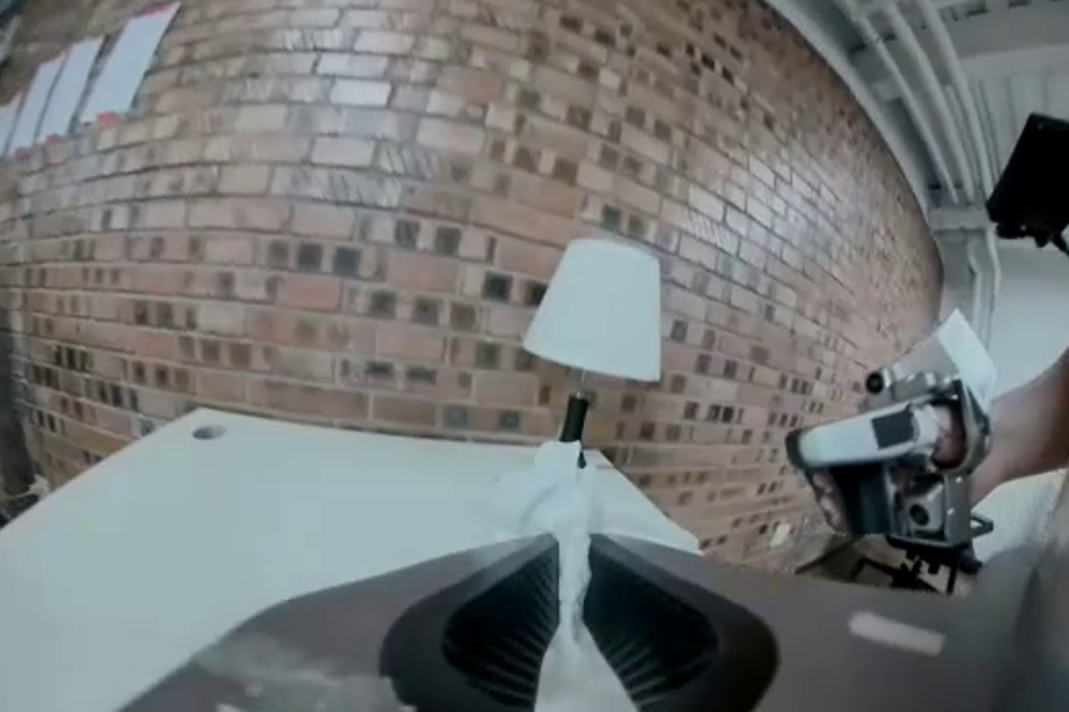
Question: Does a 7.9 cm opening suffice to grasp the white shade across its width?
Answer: nope

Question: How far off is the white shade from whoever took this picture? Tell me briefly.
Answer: Maybe 39.0 cm.

